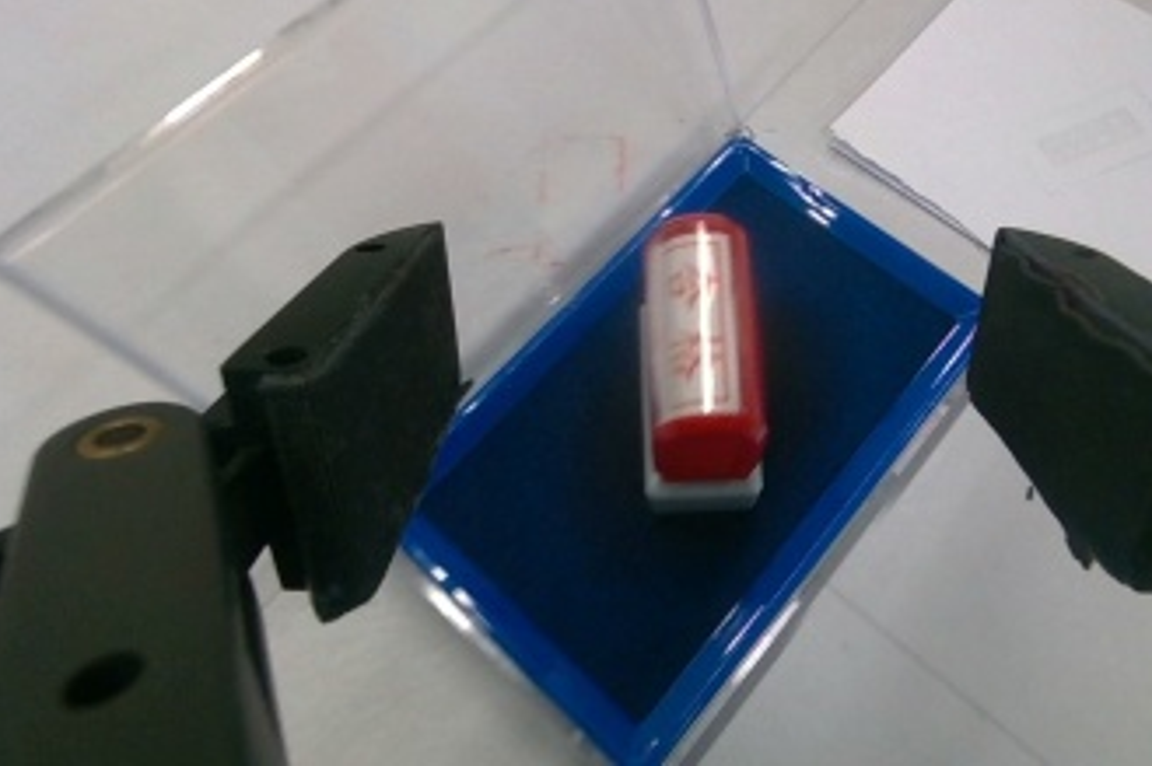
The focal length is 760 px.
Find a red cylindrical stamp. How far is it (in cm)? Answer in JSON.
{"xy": [698, 424], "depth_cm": 13.4}
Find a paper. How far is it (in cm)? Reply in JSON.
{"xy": [1059, 120], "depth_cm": 22.1}
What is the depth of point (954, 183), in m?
0.213
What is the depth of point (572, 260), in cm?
20.8
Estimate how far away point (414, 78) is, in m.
0.234
